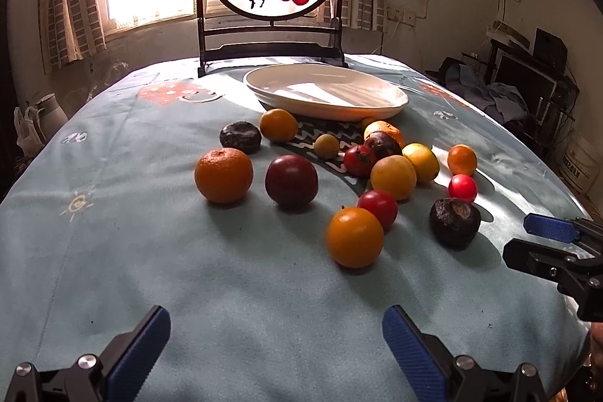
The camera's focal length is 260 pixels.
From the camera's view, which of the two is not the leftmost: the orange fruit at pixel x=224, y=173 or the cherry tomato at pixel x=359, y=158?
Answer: the cherry tomato
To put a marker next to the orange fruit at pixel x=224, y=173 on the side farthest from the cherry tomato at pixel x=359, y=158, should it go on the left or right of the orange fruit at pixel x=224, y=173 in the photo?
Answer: left
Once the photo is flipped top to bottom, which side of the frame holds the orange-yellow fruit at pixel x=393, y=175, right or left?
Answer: right
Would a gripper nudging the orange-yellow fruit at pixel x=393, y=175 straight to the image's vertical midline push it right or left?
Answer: left
